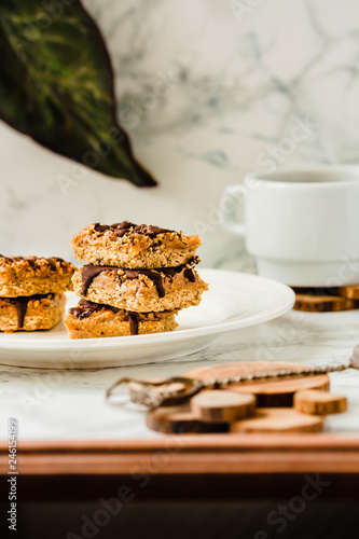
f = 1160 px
Q1. I'm trying to figure out if the stack of three bars or the cup handle is closer to the camera. Which?
A1. The stack of three bars

Q2. distance the stack of three bars seen at (x=132, y=279) and the cup handle seen at (x=232, y=208)
A2. 15.1 cm

Q3. how much deeper in the frame is the spot at pixel (x=102, y=345) than the spot at pixel (x=95, y=453)
A3. 7.6 cm

Q4. What distance separates the oat bar seen at (x=134, y=246) from the camera?
A4. 54.1 cm

Q5. For this image, determine the depth of the spot at pixel (x=68, y=353).
A5. 51.1 cm

Q6. Estimate the distance between the camera and the spot at pixel (x=67, y=183).
A6. 72.1 cm

